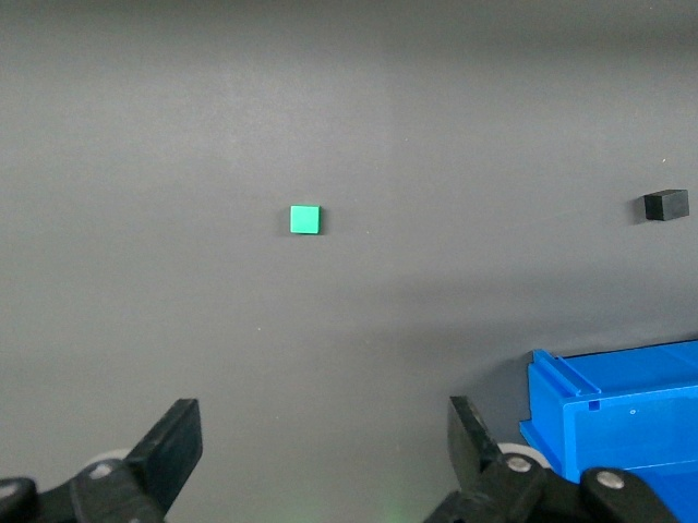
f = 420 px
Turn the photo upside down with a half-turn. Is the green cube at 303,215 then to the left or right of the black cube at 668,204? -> right
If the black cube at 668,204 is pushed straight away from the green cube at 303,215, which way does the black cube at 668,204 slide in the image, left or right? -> right
